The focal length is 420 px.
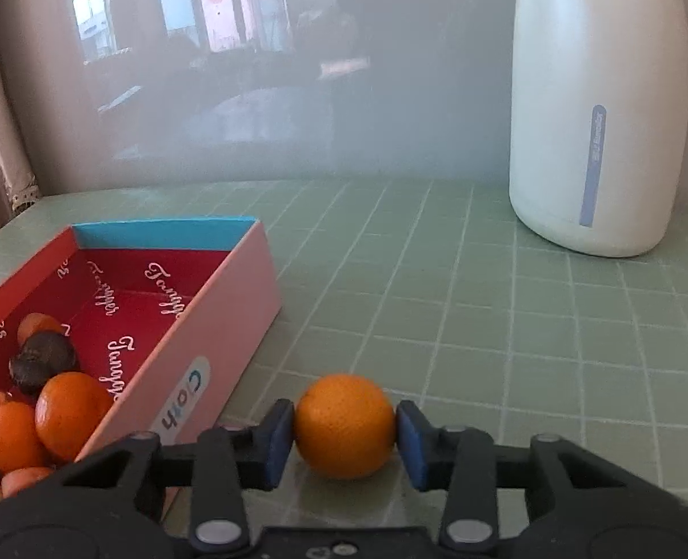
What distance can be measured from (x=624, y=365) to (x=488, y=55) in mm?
262

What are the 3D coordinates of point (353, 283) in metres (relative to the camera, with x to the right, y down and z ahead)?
(0.006, 0.002, 0.254)

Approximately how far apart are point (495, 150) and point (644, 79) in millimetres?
176

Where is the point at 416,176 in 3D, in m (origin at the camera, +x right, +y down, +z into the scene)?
(0.067, -0.097, 0.386)

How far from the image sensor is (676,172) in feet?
0.679

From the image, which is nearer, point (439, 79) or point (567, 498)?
point (567, 498)

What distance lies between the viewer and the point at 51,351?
0.193m

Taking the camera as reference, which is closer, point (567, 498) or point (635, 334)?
point (567, 498)

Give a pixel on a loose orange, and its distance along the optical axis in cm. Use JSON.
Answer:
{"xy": [346, 426], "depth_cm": 11.6}

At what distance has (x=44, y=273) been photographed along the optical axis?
0.772ft

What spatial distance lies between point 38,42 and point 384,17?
52.3 cm

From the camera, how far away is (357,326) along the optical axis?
22.1 centimetres

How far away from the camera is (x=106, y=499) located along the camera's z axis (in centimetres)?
5.7

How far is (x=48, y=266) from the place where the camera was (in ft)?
0.783

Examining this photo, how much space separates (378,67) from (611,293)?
0.265m

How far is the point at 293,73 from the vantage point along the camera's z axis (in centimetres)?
37.3

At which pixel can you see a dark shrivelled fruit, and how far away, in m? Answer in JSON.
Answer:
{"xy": [42, 362], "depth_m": 0.184}

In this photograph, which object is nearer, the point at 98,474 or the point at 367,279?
the point at 98,474

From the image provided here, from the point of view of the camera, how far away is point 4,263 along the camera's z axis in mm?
367
